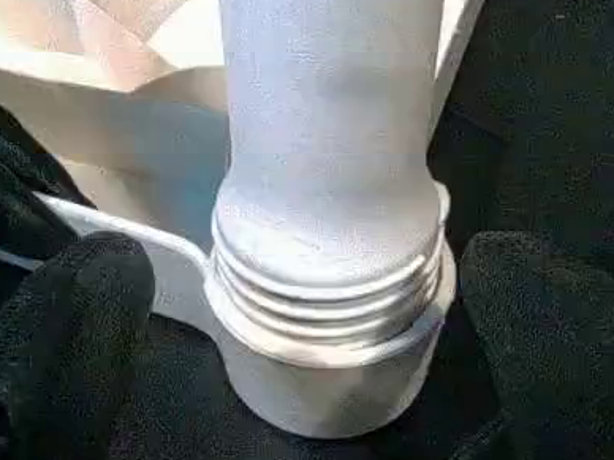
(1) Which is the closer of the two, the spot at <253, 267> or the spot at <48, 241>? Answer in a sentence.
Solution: When the spot at <253, 267> and the spot at <48, 241> are compared by distance to the camera, the closer is the spot at <253, 267>.
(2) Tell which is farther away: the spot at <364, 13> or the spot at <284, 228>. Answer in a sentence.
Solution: Of the spot at <364, 13> and the spot at <284, 228>, the more distant from the viewpoint is the spot at <284, 228>.
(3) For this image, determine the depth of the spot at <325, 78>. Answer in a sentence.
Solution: The distance from the camera to the spot at <325, 78> is 12.1cm.
